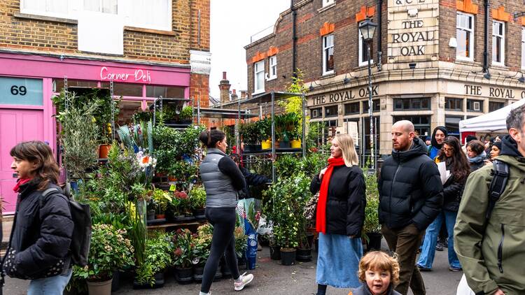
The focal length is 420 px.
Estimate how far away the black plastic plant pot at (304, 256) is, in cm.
668.4
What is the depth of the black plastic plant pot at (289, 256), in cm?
647.3
